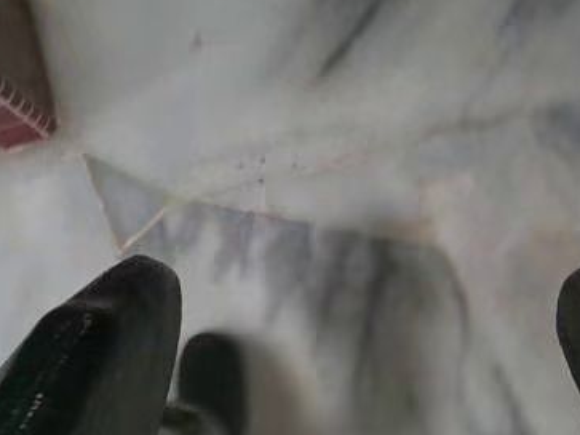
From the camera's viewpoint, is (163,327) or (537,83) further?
(537,83)

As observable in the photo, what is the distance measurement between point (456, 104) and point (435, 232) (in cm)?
14.3

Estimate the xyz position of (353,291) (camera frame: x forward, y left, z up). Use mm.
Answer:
(674, -67, -77)

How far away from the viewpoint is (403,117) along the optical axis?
2.317 feet

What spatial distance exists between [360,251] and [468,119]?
0.19 metres

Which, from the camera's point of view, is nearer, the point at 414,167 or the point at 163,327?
the point at 163,327

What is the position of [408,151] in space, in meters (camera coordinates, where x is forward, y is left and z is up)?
(0.700, -0.127, 0.071)

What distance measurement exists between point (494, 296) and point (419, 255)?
9.0cm

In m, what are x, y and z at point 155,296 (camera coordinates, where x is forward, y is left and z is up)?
(0.090, 0.018, -0.011)

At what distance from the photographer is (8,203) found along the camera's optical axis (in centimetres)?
69.3

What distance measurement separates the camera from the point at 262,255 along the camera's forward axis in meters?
0.68

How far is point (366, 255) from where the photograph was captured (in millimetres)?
681

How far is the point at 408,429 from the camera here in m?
0.65

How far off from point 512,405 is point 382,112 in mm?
335

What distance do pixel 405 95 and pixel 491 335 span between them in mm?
272

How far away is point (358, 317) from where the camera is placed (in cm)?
67.0

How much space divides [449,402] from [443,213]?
7.71 inches

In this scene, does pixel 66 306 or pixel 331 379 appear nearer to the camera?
pixel 66 306

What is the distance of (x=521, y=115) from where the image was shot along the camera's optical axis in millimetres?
705

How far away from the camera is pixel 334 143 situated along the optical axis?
70.2 cm

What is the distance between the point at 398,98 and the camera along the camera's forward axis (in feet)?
2.33
